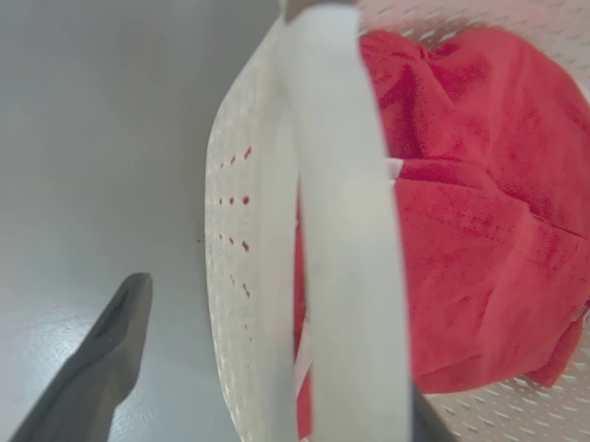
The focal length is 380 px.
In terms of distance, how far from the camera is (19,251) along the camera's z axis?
15.6 centimetres

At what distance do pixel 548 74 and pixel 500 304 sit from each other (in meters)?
0.112

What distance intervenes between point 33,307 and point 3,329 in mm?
17

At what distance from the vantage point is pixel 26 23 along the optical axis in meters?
0.151

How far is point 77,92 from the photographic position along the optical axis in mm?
162

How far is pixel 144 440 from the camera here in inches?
7.22

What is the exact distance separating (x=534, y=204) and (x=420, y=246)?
2.90 inches

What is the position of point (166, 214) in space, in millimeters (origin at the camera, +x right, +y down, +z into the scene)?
(-64, -3, 181)

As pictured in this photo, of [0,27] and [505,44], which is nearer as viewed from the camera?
[0,27]

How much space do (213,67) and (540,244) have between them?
17.9 cm

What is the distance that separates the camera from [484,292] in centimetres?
19.0

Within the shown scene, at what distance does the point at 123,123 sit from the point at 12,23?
0.064m

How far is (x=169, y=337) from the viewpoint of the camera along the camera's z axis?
0.184 meters

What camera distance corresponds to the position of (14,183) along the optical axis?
153 millimetres

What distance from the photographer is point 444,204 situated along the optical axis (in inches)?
7.05

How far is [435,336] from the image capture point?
188 mm

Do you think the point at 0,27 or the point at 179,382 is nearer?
the point at 0,27

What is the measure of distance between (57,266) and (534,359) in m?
0.254

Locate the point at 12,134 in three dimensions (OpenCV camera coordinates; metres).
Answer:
(-0.126, -0.039, 0.152)

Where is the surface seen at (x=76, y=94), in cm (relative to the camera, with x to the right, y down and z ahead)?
(-10.0, -5.9, 16.2)
